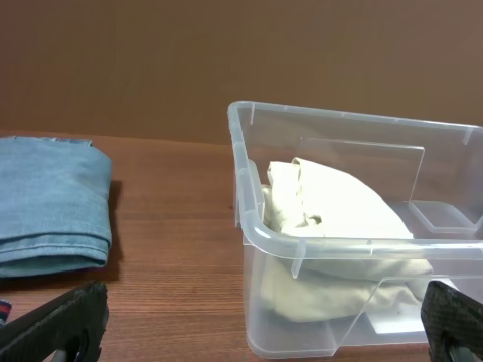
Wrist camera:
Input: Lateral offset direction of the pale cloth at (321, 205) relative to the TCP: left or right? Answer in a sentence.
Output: From the hand's current position, the pale cloth at (321, 205) is to the right.
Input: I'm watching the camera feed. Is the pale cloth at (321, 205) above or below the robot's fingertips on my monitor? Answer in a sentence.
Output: The pale cloth at (321, 205) appears above the robot's fingertips in the shot.
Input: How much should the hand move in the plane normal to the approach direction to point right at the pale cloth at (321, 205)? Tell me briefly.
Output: Go 5.5 cm right and 10.1 cm down.
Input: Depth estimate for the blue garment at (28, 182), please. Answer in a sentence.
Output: The estimated depth of the blue garment from the camera is 33.9 cm.
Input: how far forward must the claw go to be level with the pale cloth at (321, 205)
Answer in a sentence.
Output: The forward distance from the fingertips along the gripper's axis to the pale cloth at (321, 205) is 22.6 cm.
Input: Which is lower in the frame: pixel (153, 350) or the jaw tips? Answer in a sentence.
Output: Pixel (153, 350) is lower in the frame.
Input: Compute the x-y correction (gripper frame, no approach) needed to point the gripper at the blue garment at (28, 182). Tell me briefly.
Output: Shift 25.1 cm left and 7.7 cm down.
